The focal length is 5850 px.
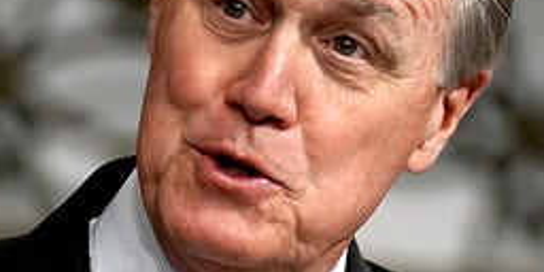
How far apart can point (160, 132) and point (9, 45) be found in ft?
17.2

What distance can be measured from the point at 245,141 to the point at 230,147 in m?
0.02

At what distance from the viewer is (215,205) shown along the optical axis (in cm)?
623

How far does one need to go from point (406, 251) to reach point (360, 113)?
533 centimetres

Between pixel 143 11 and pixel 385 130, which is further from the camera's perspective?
pixel 143 11

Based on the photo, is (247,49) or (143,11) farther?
(143,11)

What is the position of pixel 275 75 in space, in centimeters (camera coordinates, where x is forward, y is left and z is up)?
(621, 0, 6)

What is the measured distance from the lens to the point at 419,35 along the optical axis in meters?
6.47

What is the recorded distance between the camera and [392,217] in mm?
11665

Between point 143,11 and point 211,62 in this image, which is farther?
point 143,11

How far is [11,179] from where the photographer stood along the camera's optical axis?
449 inches

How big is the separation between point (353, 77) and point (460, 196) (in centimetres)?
545

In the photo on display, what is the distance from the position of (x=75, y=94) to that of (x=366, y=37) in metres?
5.22

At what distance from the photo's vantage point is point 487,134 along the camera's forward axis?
11.9 m

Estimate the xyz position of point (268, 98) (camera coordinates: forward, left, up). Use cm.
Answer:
(618, 0, 4)

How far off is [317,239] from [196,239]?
0.63 feet

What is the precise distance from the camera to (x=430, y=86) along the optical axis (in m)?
6.58

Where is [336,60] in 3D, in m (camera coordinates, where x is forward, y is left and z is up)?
(6.33, -0.07, 0.08)

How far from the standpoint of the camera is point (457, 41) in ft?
21.6

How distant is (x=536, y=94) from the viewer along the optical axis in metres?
12.0

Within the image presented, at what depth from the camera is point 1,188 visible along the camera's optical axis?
11.4m
